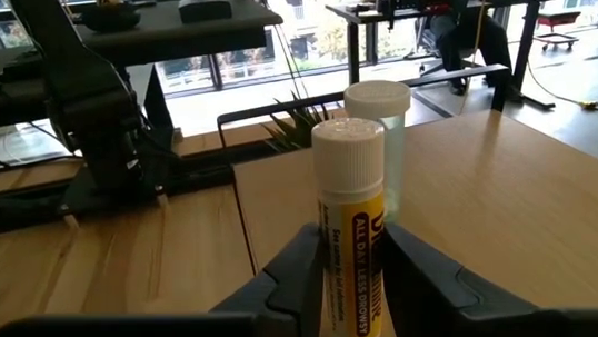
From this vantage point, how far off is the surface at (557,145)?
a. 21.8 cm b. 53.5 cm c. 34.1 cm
a.
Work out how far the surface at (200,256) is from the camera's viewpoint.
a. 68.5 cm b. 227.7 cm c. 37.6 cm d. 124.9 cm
c.
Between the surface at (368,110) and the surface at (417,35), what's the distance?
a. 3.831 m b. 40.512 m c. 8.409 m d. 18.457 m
a.
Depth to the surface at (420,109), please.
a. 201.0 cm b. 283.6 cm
b.
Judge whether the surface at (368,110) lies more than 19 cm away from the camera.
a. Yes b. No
b.
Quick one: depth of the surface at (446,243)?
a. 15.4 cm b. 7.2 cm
a.
